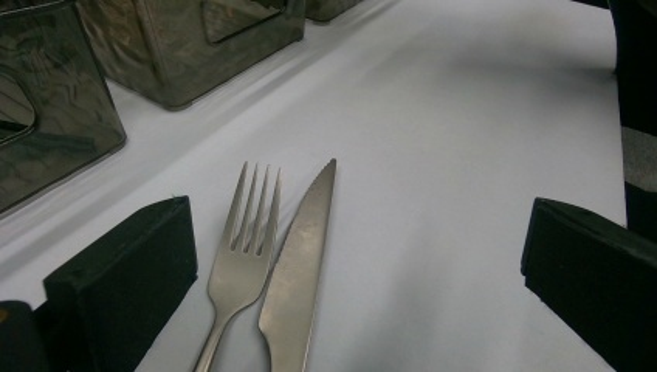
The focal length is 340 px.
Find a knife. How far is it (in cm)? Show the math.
Location: (299, 262)
Opposite edges: (278, 262), (319, 268)
Size in the image = √((319 - 278)² + (268 - 262)²) = 41 px
True size ≈ 1.8 cm
Depth = focal length · true size / size in the image = 340 · 1.8 / 41 = 14.9 cm
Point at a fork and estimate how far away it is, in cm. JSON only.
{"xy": [244, 248], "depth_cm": 15.5}
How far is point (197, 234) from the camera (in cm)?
15.6
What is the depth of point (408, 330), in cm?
13.6
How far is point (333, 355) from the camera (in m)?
0.13
